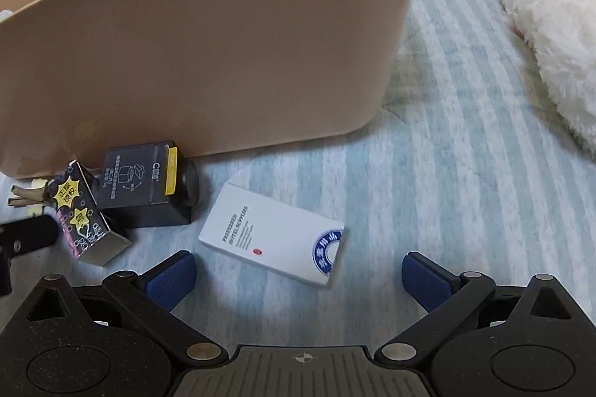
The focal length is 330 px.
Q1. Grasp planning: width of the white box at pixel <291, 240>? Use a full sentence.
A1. A gripper closing on the white box at pixel <291, 240> needs an opening of about 28 millimeters.

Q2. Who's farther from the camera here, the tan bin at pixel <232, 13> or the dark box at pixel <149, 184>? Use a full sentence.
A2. Of the tan bin at pixel <232, 13> and the dark box at pixel <149, 184>, the one sitting further away is the dark box.

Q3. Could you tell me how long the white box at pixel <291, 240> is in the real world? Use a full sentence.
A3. In real life, the white box at pixel <291, 240> is about 58 millimeters long.

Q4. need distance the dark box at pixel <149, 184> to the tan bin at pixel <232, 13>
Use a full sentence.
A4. The direct distance between the dark box at pixel <149, 184> and the tan bin at pixel <232, 13> works out to 82 millimeters.

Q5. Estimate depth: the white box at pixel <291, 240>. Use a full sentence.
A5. From the viewpoint of this photo, the white box at pixel <291, 240> is 139 millimeters away.

